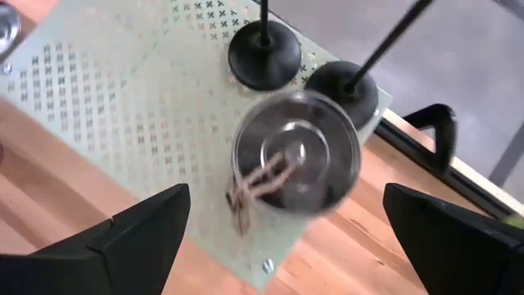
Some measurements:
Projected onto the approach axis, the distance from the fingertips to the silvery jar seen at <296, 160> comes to 4.6 cm.
